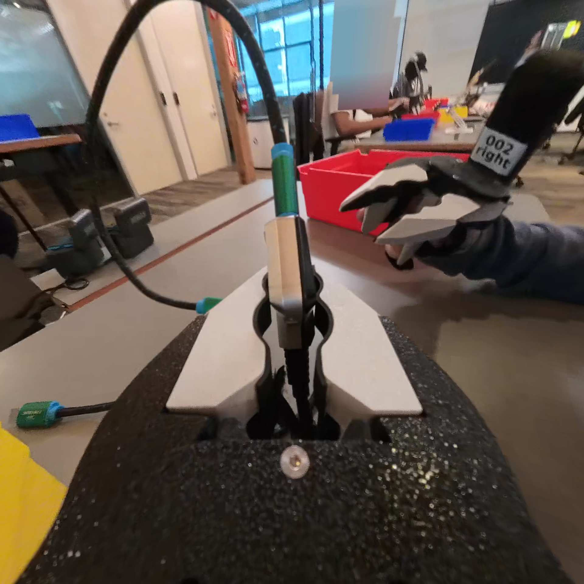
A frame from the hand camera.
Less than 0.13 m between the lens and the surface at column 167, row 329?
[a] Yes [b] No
b
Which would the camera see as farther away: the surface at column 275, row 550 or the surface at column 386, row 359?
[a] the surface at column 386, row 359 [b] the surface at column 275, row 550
a
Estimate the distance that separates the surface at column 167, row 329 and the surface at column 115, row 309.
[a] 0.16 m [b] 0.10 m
b
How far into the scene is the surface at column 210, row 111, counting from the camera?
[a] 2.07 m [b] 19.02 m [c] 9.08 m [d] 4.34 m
d
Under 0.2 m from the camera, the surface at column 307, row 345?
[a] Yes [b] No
a
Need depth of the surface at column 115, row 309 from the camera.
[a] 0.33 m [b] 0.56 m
a
